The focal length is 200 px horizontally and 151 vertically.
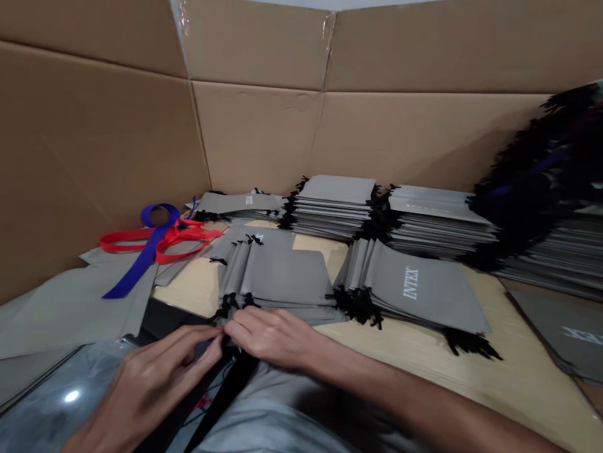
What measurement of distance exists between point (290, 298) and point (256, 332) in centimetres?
11.2

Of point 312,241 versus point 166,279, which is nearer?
point 166,279

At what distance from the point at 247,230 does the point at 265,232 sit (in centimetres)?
5.4

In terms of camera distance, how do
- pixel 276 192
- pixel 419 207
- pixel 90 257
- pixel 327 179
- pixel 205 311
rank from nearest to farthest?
pixel 205 311
pixel 90 257
pixel 419 207
pixel 327 179
pixel 276 192

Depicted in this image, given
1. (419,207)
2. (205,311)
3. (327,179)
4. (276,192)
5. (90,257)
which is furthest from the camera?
(276,192)

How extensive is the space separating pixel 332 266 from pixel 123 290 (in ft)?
1.331

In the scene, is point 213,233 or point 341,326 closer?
point 341,326

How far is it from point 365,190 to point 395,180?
179mm

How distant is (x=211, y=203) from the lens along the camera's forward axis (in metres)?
0.591

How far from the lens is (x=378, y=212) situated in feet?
1.505

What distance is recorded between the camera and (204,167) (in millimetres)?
629

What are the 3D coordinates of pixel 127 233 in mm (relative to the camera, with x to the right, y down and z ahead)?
(-391, 22, 398)

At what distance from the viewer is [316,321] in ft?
1.093

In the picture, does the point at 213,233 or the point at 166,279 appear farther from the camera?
the point at 213,233

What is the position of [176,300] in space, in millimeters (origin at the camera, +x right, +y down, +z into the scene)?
(-223, 174, 330)

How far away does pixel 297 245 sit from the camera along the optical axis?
51.2cm

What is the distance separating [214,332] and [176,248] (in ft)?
0.982

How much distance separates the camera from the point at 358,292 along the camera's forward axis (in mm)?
340

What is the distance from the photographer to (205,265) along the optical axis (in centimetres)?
40.2

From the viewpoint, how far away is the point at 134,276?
1.108 feet

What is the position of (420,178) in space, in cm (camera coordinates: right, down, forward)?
(35.5, -19.3, 64.8)

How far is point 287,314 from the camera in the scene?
0.897ft

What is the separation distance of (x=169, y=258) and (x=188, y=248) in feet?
0.198
